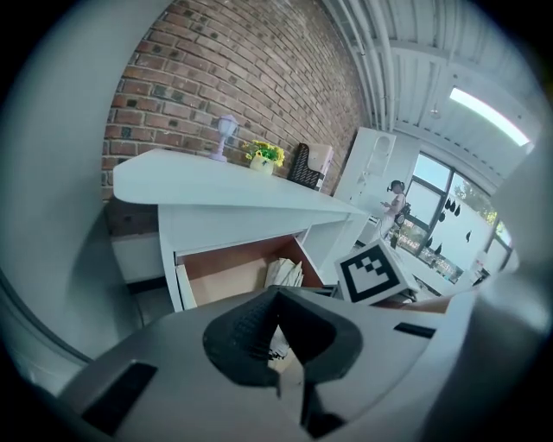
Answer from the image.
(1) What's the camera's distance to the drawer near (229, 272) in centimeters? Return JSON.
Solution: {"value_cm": 28.2}
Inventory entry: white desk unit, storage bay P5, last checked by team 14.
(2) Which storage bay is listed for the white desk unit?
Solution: Bay P5
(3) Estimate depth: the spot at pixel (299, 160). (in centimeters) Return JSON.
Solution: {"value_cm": 96.2}
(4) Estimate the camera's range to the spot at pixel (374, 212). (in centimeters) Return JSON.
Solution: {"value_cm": 239.1}
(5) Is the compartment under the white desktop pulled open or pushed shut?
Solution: It is pulled open.
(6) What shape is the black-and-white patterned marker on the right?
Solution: Square
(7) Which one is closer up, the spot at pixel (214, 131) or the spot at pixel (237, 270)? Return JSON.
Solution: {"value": "spot at pixel (237, 270)"}
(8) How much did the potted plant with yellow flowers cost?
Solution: The photo can't tell us what the plant cost.
